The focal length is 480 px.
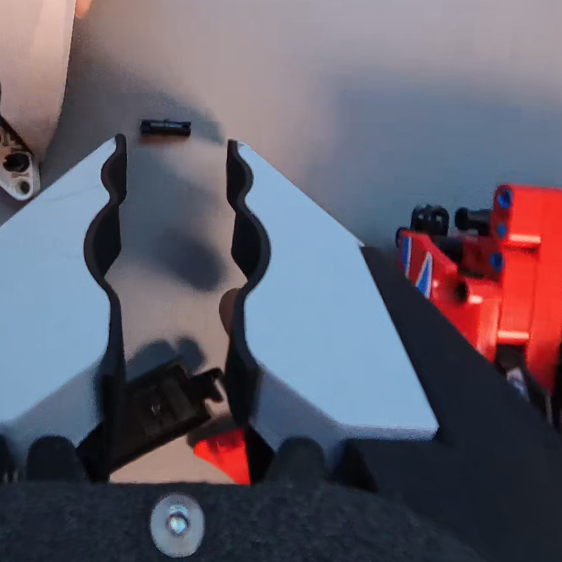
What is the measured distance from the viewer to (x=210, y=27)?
5.63 inches

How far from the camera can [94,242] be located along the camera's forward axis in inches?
3.55

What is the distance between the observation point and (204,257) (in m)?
0.162

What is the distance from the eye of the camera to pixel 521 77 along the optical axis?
17.2 centimetres

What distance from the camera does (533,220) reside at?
0.428ft

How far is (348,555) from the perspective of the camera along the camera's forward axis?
0.183ft

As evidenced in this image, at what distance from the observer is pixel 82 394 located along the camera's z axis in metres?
0.068

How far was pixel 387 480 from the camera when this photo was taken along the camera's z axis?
0.067 m

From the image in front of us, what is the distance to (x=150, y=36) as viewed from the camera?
13.9 cm
